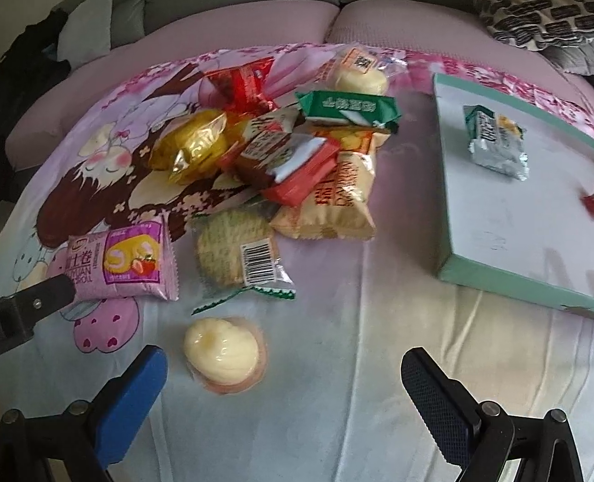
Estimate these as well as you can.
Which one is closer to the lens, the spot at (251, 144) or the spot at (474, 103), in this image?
The spot at (251, 144), by the look of it.
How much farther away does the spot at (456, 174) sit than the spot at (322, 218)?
By about 1.1 in.
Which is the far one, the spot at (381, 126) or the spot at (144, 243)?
The spot at (381, 126) is deeper.
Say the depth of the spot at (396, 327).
5.8 in from the camera.
